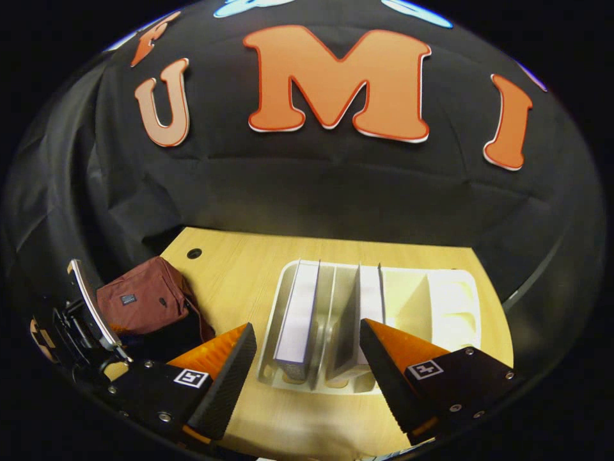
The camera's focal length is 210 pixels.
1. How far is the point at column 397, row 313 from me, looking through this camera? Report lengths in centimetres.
40
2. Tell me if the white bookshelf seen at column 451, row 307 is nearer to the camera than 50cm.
yep
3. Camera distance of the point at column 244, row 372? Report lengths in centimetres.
10
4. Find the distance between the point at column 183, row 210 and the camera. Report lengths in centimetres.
65
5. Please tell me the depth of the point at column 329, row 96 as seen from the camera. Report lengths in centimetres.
31
